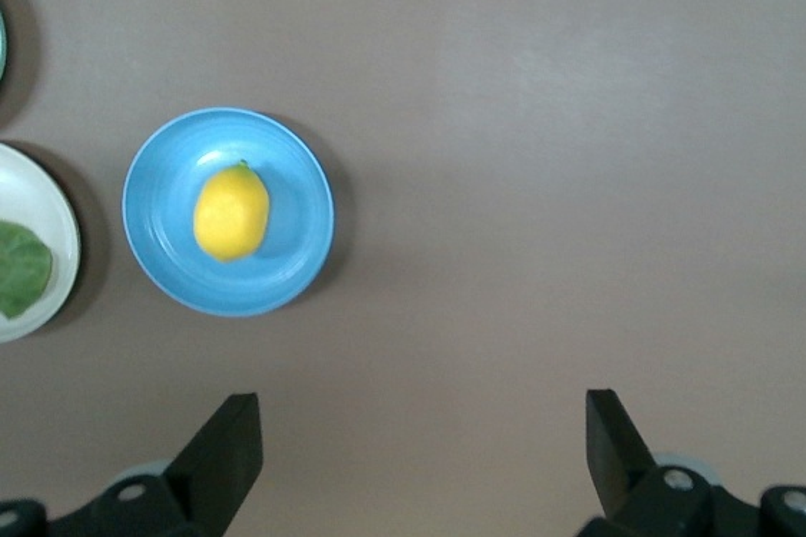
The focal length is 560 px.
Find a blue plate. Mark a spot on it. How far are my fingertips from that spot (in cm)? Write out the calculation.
Where the fingertips would meet: at (425, 398), depth: about 16.4 cm
Blue plate: at (195, 145), depth: about 53.5 cm
Forward = object depth - fingertip depth = 53.5 - 16.4 = 37.1 cm
Right of the fingertips: about -24.8 cm
Down from the fingertips: about -11.0 cm
Total distance = sqrt(forward^2 + right^2 + down^2) = sqrt(37.1^2 + (-24.8)^2 + (-11.0)^2) = 46.0 cm
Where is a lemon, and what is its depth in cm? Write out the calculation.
Pixel: (234, 201)
Opposite edges: (212, 177), (250, 252)
Size in the image = sqrt((250 - 212)^2 + (252 - 177)^2) = 84 px
Real size: about 7.6 cm
Distance from the camera = focal length * real size / size in the image = 560 * 7.6 / 84 = 50.7 cm
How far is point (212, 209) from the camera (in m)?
0.490
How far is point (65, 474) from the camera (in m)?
0.593
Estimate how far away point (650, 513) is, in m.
0.094
